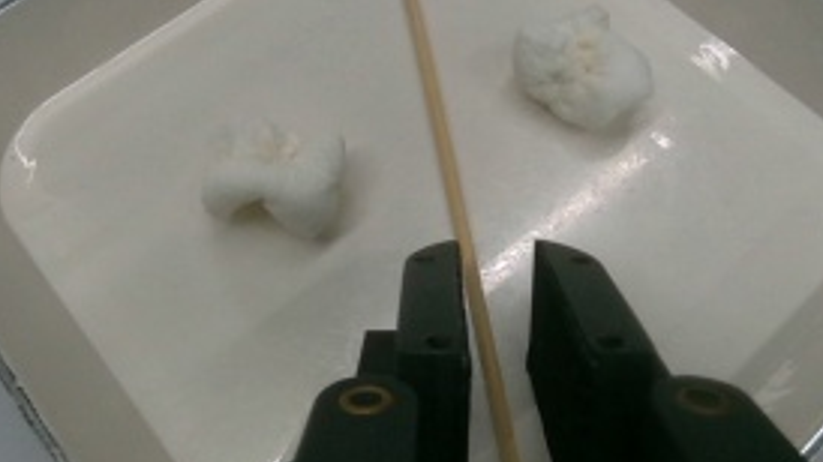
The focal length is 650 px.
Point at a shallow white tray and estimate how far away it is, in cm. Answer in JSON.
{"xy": [782, 208], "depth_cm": 12.3}
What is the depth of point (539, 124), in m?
0.130
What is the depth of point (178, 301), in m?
0.118
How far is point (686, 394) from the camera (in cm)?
6.9
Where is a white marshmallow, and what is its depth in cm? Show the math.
Pixel: (581, 70)
Edge pixels: (540, 25), (623, 116)
Span in the image = √((623 - 540)² + (116 - 25)²) = 123 px
Real span ≈ 2.3 cm
Distance from the camera = focal length · real span / span in the image = 650 · 2.3 / 123 = 12.2 cm
